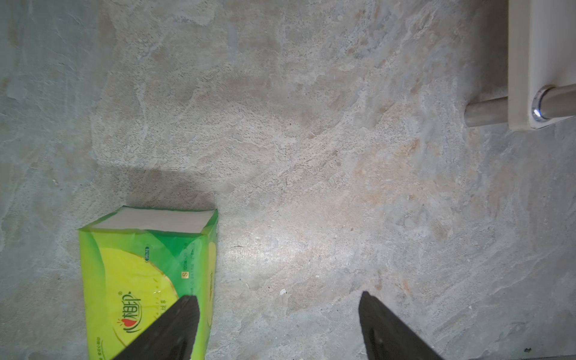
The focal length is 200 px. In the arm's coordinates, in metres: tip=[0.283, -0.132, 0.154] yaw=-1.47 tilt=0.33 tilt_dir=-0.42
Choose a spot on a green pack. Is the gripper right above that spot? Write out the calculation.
Green pack: pixel (146, 250)
Going straight down, the gripper lands at: (259, 212)
Gap right in the picture: about -0.092 m
Gap up in the picture: about -0.005 m
Picture right, in the arm's axes = (cos(yaw), sin(yaw)) = (cos(-1.47), sin(-1.47)) = (0.101, -0.995)
Picture up, in the arm's axes = (-sin(yaw), cos(yaw)) = (0.995, 0.101)
Move = gap right * picture right + gap up * picture up = -0.092 * (0.101, -0.995) + (-0.005) * (0.995, 0.101) = (-0.014, 0.091) m
Target = tip + move = (0.283, -0.132) + (-0.014, 0.091) = (0.269, -0.041) m
Length of the move = sqrt((-0.014)^2 + 0.091^2) = 0.092 m
Lined up (within 0.02 m)? 0.092 >= 0.02, so no
